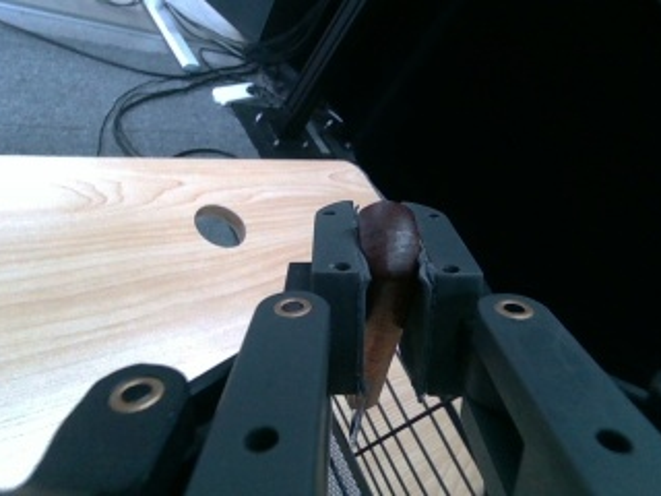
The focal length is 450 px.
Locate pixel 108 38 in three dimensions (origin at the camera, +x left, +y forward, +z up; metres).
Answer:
(0.762, 1.568, 0.722)

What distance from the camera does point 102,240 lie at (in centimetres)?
35.1

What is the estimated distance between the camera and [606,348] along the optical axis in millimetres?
1126

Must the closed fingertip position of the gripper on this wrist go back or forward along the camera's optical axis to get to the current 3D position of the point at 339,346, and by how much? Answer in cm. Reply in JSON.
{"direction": "back", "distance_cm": 2.5}

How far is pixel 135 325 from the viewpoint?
0.32 m

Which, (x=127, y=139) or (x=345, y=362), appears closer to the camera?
(x=345, y=362)

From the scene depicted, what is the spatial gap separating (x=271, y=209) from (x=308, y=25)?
1373mm

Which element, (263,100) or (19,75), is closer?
(19,75)

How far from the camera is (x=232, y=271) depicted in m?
0.40

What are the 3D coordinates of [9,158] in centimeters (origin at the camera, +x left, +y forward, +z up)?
(24.6, 35.3, 6.9)

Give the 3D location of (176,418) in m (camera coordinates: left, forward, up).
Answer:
(0.019, 0.055, -0.021)

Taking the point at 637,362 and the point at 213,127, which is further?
the point at 213,127

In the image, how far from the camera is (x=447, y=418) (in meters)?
0.42

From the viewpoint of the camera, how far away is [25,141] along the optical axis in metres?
1.15

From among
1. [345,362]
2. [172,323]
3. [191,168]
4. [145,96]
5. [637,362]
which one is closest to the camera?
[345,362]

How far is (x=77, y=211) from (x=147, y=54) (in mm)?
1510

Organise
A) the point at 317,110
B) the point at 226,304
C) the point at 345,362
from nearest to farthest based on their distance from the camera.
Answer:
1. the point at 345,362
2. the point at 226,304
3. the point at 317,110

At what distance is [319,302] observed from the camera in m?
0.08

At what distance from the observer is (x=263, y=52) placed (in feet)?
5.90

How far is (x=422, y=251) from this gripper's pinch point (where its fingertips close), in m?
0.02

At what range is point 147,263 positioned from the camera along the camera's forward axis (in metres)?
0.36

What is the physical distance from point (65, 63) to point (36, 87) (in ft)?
0.55

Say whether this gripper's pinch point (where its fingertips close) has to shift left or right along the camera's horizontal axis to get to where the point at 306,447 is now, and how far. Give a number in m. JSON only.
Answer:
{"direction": "left", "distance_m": 0.017}

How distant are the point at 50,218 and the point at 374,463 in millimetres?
305

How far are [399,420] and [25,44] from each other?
5.082 ft

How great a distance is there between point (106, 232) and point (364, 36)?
4.406 feet

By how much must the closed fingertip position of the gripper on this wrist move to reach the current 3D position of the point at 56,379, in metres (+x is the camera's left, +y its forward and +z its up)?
(0.181, 0.167, -0.078)
